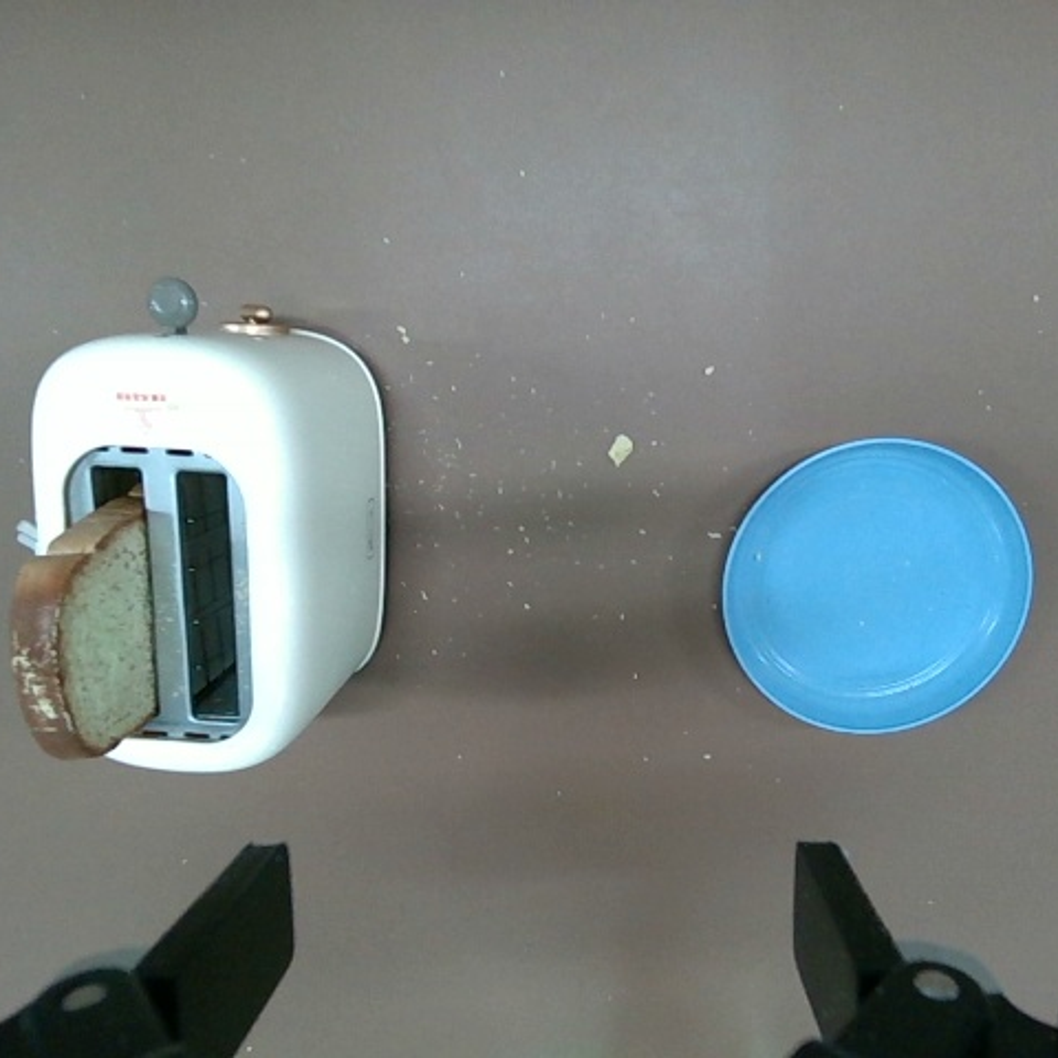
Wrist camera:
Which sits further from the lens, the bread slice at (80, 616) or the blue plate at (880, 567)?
The more distant is the blue plate.
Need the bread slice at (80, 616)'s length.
close to 10.5 centimetres
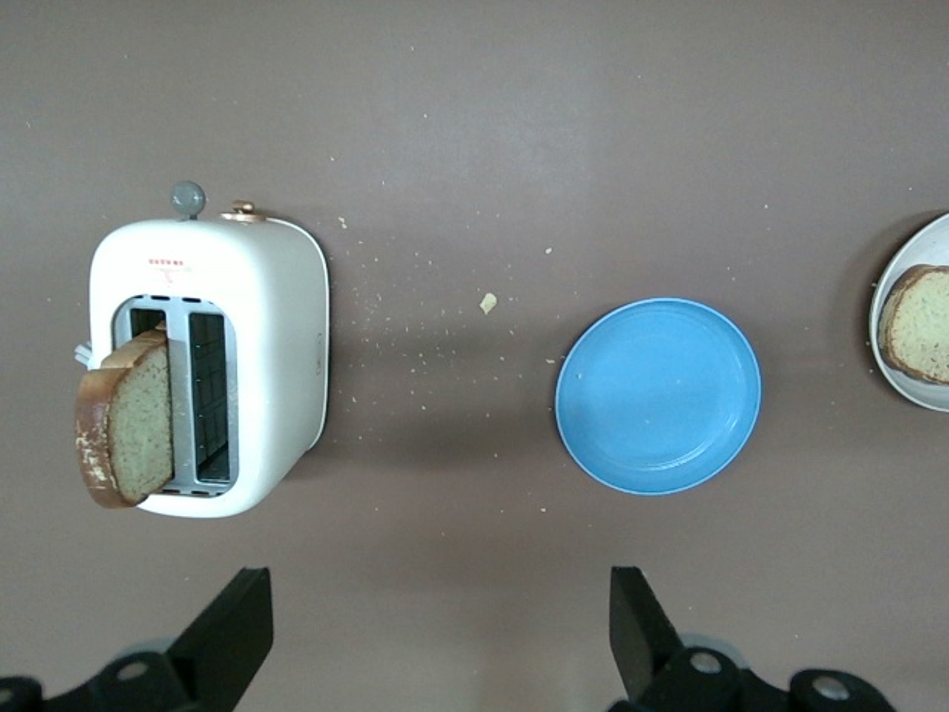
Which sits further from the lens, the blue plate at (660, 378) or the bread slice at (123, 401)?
The more distant is the blue plate.
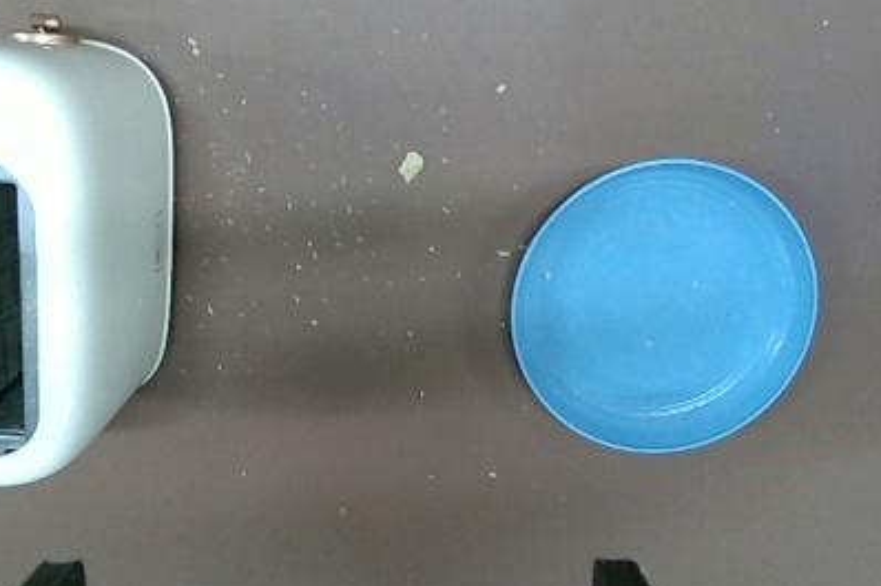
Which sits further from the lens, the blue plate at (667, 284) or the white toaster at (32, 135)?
The more distant is the blue plate.
